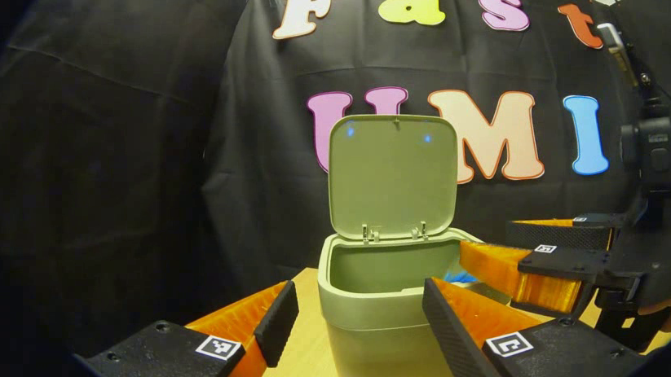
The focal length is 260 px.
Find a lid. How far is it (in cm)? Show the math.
Pixel: (392, 151)
Edge pixels: (328, 177), (456, 177)
Span in the image = 456 - 328 = 128 px
Real span ≈ 18.5 cm
Depth = focal length · real span / span in the image = 260 · 18.5 / 128 = 37.6 cm
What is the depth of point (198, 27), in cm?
58.2
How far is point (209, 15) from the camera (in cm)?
61.6
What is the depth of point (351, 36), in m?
0.73
